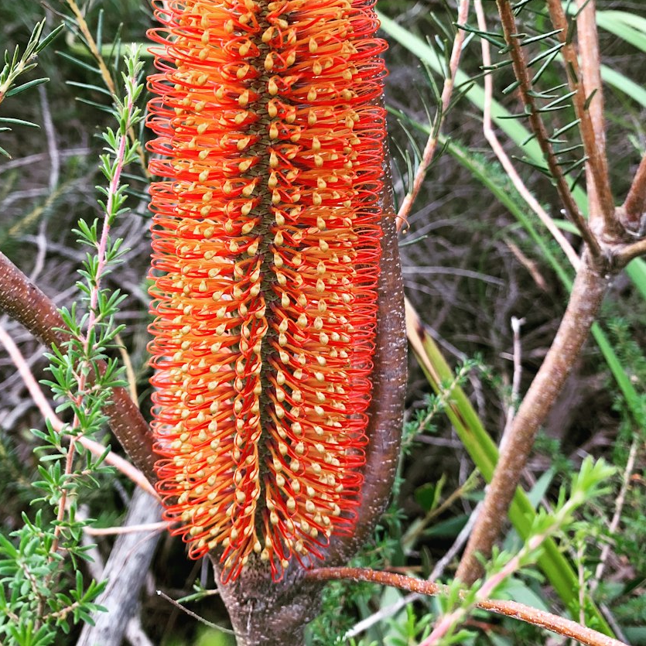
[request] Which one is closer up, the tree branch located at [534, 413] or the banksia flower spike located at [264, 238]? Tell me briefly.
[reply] Should be the banksia flower spike.
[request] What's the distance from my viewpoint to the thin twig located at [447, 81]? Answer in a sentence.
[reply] That's 32.2 centimetres.
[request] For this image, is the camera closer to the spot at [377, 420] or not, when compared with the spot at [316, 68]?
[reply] No.
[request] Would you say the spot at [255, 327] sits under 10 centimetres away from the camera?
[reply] No.
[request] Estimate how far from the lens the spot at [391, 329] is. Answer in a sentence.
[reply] It's about 31.2 centimetres away.
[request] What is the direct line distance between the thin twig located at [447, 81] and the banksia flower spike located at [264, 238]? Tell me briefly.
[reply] Looks like 8.9 centimetres.
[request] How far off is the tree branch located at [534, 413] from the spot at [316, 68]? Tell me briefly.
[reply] Just about 15.1 centimetres.
